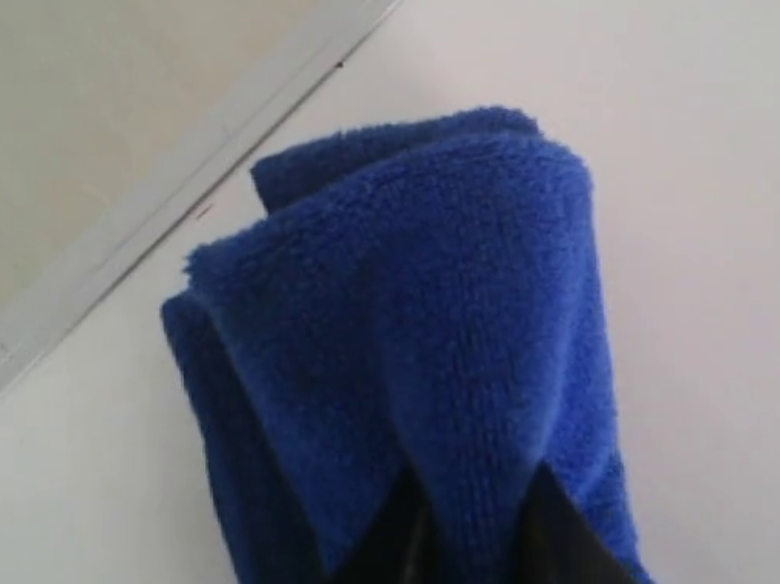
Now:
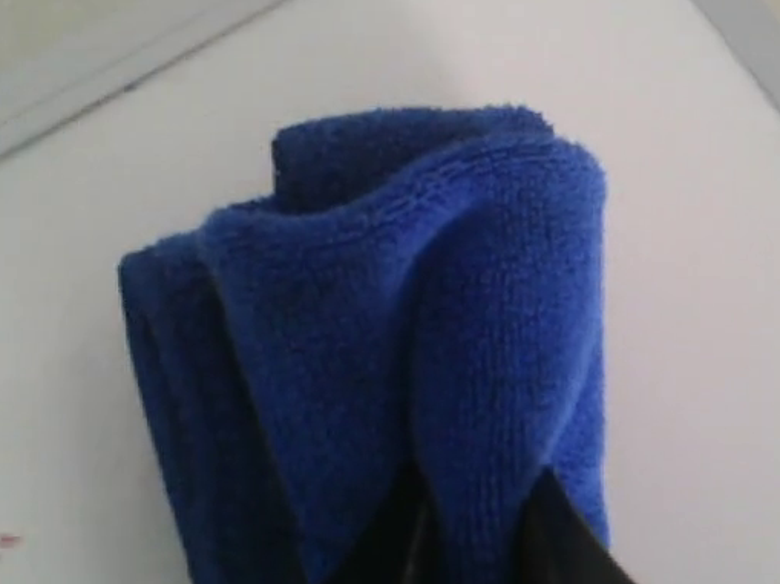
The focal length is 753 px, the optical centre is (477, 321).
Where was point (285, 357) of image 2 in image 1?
moved
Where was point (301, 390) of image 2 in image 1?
moved
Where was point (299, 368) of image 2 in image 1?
moved
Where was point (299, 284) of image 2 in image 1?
moved
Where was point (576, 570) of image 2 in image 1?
on the gripper
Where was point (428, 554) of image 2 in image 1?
on the gripper
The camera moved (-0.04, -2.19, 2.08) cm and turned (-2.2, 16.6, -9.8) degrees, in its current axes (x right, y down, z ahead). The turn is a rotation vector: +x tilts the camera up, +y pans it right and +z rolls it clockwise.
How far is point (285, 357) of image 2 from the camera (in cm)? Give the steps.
Same point in image 1: it moved, so can't triangulate
Depth ~ 10.8 cm
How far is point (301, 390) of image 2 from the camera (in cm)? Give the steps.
Same point in image 1: it moved, so can't triangulate
Depth ~ 10.8 cm
